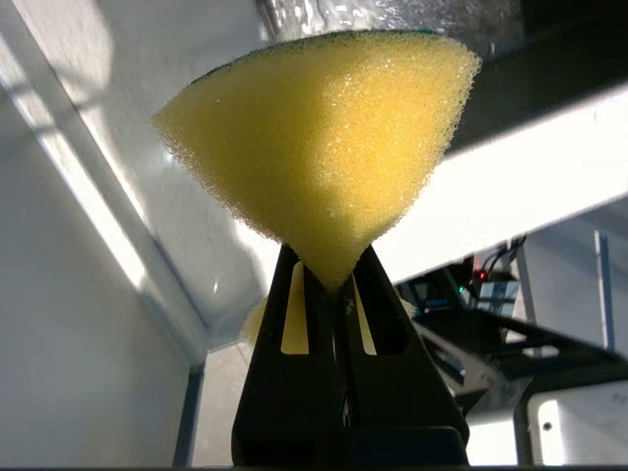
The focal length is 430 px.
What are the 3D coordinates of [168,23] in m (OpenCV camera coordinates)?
(-0.117, -0.170, 0.336)

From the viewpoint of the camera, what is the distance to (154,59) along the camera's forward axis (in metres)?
0.344

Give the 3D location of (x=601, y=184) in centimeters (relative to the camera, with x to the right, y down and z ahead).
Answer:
(26.5, -4.7, 40.5)

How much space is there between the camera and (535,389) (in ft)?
1.589

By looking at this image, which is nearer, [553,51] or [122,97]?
[122,97]

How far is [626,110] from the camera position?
379 mm

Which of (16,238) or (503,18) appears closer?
(16,238)

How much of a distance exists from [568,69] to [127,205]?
1.479ft

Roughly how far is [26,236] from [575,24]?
65.3 cm

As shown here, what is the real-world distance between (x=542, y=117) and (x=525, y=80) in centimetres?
10.1

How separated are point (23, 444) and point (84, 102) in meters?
0.263

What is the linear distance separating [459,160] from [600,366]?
33.3cm

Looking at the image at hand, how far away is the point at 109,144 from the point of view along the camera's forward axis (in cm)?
36.6

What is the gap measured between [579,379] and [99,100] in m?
0.569

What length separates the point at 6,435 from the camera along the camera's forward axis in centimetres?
23.9

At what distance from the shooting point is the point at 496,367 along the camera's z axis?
569mm

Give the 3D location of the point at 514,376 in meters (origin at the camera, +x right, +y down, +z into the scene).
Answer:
(0.246, 0.173, 0.530)

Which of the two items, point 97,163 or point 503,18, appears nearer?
point 97,163

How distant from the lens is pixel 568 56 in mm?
465

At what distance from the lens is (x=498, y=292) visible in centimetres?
123.7

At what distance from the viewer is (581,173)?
39.7 cm
